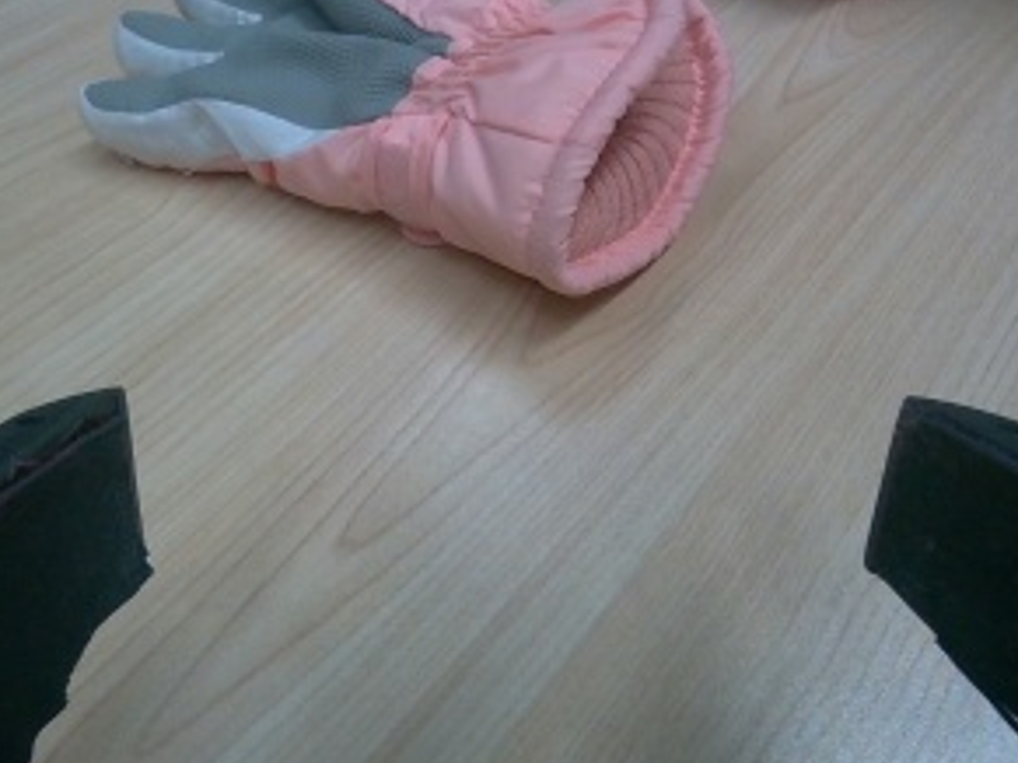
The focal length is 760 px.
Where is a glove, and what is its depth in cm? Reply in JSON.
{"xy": [467, 106], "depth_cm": 17.8}
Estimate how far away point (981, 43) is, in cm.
23.7
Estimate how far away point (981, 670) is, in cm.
7.5
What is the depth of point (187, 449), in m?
0.172
